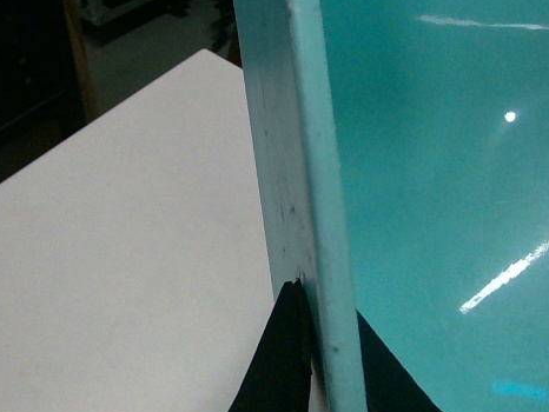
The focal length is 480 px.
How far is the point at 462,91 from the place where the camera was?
0.564ft

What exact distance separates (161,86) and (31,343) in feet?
1.145

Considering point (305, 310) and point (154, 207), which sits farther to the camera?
point (154, 207)

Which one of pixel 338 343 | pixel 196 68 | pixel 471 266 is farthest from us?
pixel 196 68

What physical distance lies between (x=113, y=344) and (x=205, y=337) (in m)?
0.070

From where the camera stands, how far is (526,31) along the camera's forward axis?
6.99 inches

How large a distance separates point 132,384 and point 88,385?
0.101 ft

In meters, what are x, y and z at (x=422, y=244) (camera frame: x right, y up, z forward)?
(0.051, -0.013, 0.165)

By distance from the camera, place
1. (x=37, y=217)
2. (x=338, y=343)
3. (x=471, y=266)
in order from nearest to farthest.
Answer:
(x=338, y=343) < (x=471, y=266) < (x=37, y=217)

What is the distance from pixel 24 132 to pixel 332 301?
823mm

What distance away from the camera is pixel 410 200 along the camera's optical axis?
166mm

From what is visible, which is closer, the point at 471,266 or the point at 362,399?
the point at 362,399

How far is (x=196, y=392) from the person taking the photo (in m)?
0.349

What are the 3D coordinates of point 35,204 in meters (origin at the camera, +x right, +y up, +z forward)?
(-0.223, 0.002, 0.441)

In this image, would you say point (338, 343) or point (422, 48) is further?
point (422, 48)

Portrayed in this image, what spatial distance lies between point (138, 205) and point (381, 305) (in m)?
0.338

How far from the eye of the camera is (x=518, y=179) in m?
0.173

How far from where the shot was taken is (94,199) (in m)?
0.451

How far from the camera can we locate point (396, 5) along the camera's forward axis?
169 mm

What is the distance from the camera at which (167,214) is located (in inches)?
17.56

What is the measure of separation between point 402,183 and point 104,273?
31.1 cm

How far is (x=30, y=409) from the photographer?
0.332m

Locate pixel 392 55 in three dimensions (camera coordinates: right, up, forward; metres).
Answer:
(0.042, 0.053, 0.168)
